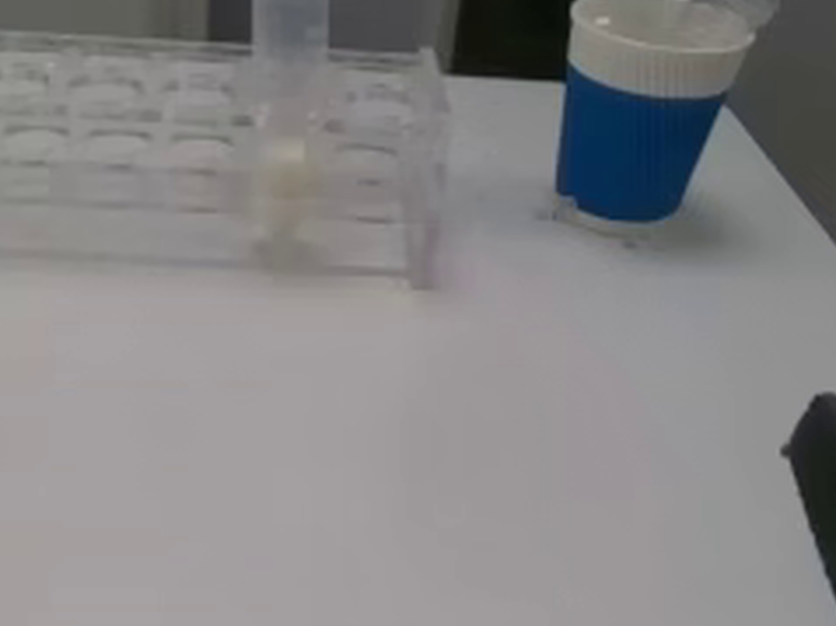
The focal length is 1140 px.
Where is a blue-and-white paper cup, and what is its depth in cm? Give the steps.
Position in the image: (648, 85)
Opposite edges: (563, 103), (716, 117)
Size in pixels = √((716 − 563)² + (117 − 103)²) = 154 px
Actual size ≈ 6.5 cm
Depth = focal length × actual size / size in pixels = 1140 × 6.5 / 154 = 48.1 cm
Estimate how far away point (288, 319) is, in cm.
45.2
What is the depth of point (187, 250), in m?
0.481
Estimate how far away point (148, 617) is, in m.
0.331
